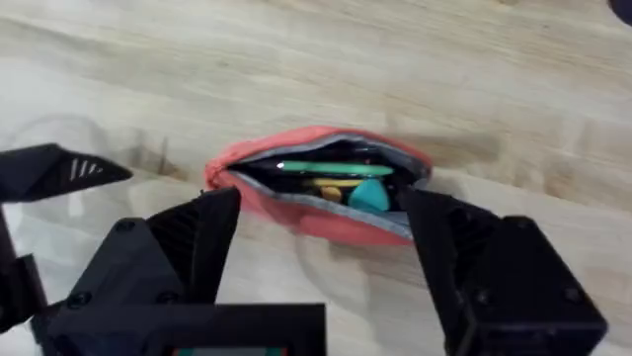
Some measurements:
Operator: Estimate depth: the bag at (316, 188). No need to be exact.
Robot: around 38 centimetres
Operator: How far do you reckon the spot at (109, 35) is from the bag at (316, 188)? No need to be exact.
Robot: around 31 centimetres
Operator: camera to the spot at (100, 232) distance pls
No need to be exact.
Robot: around 43 centimetres
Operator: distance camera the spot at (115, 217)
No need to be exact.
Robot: around 43 centimetres
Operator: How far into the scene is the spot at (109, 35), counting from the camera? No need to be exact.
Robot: around 43 centimetres
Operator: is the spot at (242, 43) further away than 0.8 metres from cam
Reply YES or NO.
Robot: NO
